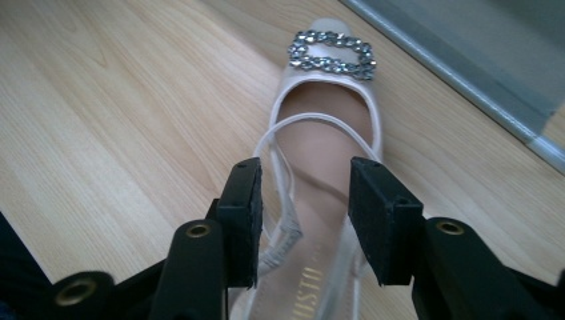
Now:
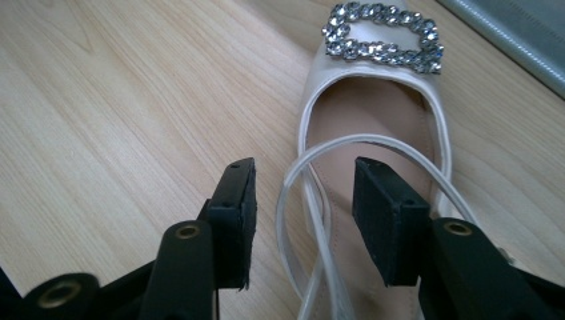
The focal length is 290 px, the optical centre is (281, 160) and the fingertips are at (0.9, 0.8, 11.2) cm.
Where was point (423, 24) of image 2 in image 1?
[362, 46]
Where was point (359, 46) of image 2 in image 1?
[313, 59]
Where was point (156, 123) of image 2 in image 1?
[158, 122]
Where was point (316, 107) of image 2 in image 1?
[283, 105]
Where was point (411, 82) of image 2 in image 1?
[351, 85]
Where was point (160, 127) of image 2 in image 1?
[161, 125]
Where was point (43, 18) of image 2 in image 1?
[67, 40]
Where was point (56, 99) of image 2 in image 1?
[75, 103]
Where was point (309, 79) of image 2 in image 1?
[280, 86]
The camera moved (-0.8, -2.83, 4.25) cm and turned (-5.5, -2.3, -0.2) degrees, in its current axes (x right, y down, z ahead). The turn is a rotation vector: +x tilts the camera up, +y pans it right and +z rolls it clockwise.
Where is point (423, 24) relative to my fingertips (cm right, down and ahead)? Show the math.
Same point in image 1: (362, 46)
Lens distortion: small
Without the rotation = (362, 46) rotated by (5.5, 2.3, 0.2) degrees = (379, 11)
Shift in x = 379 - 423 = -44 px
Pixels from centre = 379 - 281 = 98 px
Depth = (focal length * move right - pixels from centre * move ahead) / shift = (290 * (-0.8) - 98 * 4.25) / (-44) = (-232 - 416.5) / (-44) = -648.5 / (-44) = 14.7 cm
Right of the camera = (x - centre x) * depth / focal length = (423 - 281) * 14.7 / 290 = 7.2 cm
Down from the camera = (y - centre y) * depth / focal length = (24 - 160) * 14.7 / 290 = -6.9 cm
From the fingertips = (right, down, depth) - fingertips = (7.2, -6.9, 14.7) - (0.9, 0.8, 11.2) = (6.3, -7.7, 3.5) cm
Would the fingertips close on that exact spot? no
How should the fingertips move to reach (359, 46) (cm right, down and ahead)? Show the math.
Same point in image 1: (313, 59)
Lens distortion: small
Without the rotation = (313, 59) rotated by (5.5, 2.3, 0.2) degrees = (327, 26)
Shift in x = 327 - 359 = -32 px
Pixels from centre = 327 - 281 = 46 px
Depth = (focal length * move right - pixels from centre * move ahead) / shift = (290 * (-0.8) - 46 * 4.25) / (-32) = (-232 - 195.5) / (-32) = -427.5 / (-32) = 13.4 cm
Right of the camera = (x - centre x) * depth / focal length = (359 - 281) * 13.4 / 290 = 3.6 cm
Down from the camera = (y - centre y) * depth / focal length = (46 - 160) * 13.4 / 290 = -5.3 cm
From the fingertips = (right, down, depth) - fingertips = (3.6, -5.3, 13.4) - (0.9, 0.8, 11.2) = (2.7, -6.1, 2.2) cm
Would the fingertips close on that exact spot? no
